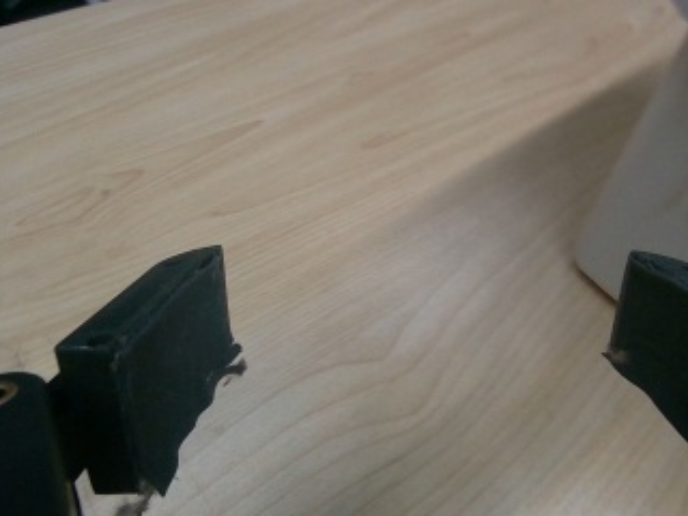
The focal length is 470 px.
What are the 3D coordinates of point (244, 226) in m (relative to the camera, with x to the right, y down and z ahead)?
(-0.048, -0.015, 0.233)

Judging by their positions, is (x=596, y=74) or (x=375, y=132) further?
(x=596, y=74)

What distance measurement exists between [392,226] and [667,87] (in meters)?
0.126

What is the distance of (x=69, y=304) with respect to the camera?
0.684 ft

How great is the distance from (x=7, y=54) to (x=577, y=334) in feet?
1.281

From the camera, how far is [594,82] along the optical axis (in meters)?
0.303

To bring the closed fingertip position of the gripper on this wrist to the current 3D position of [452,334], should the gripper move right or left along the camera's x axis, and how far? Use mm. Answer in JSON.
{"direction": "right", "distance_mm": 28}

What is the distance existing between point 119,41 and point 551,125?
300 mm

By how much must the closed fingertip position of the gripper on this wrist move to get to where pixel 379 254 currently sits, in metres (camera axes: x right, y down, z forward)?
(-0.001, -0.009, 0.108)

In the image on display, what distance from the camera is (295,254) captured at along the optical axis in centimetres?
22.2

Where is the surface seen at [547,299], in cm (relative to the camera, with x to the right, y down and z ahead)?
(9.1, 1.9, 20.2)

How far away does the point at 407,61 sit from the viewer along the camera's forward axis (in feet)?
1.051

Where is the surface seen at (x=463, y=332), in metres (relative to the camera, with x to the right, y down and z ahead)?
(0.051, 0.031, 0.194)

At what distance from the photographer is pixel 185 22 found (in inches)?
13.98

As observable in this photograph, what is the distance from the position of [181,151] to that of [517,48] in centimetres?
24.4

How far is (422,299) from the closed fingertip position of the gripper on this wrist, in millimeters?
94

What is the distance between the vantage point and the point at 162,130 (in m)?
0.279

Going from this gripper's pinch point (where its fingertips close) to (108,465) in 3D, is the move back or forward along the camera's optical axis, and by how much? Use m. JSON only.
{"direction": "back", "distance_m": 0.044}

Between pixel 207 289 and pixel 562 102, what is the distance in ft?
0.926

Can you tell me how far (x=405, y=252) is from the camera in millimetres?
220

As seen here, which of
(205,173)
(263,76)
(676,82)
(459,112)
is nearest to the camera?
(676,82)

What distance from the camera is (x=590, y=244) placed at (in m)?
0.195

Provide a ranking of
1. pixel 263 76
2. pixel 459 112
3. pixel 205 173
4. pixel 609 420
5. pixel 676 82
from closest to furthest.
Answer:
pixel 676 82 → pixel 609 420 → pixel 205 173 → pixel 459 112 → pixel 263 76

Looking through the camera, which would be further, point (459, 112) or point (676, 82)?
point (459, 112)

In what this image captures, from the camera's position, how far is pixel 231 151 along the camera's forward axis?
267mm

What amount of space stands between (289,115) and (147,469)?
0.806 ft

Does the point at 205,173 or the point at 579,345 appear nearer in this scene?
the point at 579,345
